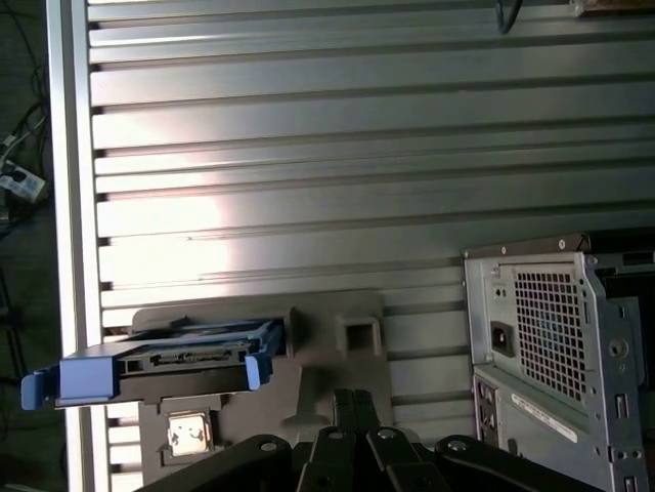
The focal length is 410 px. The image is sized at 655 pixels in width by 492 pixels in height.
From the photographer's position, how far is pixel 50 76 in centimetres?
36.4

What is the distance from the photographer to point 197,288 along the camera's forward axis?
14.19 inches

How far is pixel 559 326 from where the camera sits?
247 millimetres

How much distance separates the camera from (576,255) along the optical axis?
0.661 ft

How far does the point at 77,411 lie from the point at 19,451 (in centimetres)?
114.0

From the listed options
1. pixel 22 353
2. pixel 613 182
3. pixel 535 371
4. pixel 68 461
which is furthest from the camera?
pixel 22 353

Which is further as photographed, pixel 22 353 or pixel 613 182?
pixel 22 353

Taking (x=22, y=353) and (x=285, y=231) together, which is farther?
(x=22, y=353)

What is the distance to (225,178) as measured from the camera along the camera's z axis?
1.196 ft

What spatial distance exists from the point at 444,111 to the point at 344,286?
0.185 m

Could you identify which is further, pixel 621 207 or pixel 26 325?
pixel 26 325

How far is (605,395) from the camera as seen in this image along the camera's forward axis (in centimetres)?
18.9

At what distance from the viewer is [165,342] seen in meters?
0.243

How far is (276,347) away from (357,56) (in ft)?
0.883

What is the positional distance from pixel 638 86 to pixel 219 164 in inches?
15.65

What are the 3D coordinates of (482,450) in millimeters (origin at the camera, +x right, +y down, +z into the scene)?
(41, 53, 107)

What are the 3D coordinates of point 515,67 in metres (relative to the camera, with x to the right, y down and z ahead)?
(0.175, -0.172, 0.374)

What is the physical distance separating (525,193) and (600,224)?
76 millimetres

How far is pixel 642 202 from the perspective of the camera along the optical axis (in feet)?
1.222

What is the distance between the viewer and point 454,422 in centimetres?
36.0

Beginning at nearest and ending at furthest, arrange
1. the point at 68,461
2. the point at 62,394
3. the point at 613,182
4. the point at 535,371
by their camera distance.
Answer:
the point at 62,394 < the point at 535,371 < the point at 68,461 < the point at 613,182

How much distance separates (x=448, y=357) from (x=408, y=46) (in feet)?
0.940

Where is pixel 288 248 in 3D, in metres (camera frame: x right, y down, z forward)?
(-0.035, -0.003, 0.363)
